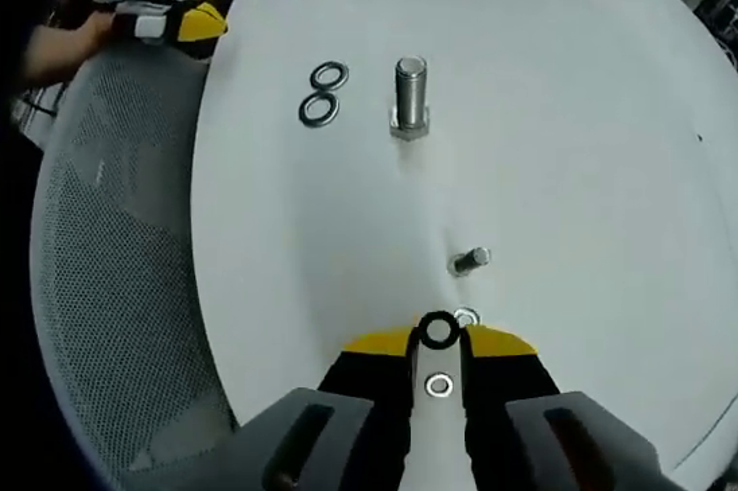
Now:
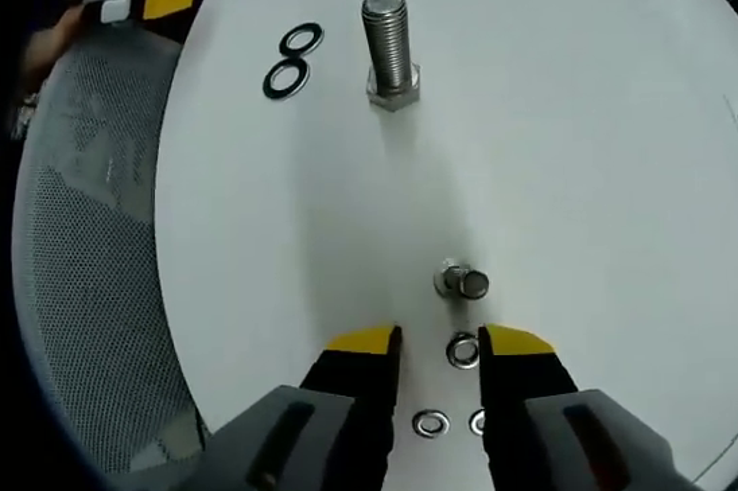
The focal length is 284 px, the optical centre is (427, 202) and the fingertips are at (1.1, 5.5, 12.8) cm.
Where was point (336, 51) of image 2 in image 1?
[360, 88]
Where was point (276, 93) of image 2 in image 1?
[311, 121]
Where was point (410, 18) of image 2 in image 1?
[427, 74]
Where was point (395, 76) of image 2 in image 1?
[412, 115]
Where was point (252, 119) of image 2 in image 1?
[289, 143]
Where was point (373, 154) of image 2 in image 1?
[394, 174]
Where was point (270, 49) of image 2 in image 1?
[300, 81]
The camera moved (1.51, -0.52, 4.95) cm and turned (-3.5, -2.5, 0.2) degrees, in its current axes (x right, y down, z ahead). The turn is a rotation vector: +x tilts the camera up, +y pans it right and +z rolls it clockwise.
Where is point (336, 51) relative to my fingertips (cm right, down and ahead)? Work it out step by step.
In image 1: (360, 88)
Lens distortion: too large to triangulate
Estimated depth ≈ 16.8 cm
Right of the camera ≈ -6.3 cm
Down from the camera ≈ -10.4 cm
Offset = (right, down, depth) − fingertips = (-6.3, -10.4, 16.8) − (1.1, 5.5, 12.8) = (-7.4, -15.9, 4.0) cm
If I closed now, would that point be between the fingertips? no
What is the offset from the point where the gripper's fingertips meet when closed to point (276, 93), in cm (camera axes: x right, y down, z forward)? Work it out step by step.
In image 1: (311, 121)
Lens distortion: too large to triangulate
Estimated depth ≈ 16.0 cm
Right of the camera ≈ -10.1 cm
Down from the camera ≈ -7.3 cm
Offset = (right, down, depth) − fingertips = (-10.1, -7.3, 16.0) − (1.1, 5.5, 12.8) = (-11.2, -12.8, 3.2) cm
If I closed now, would that point be between the fingertips? no
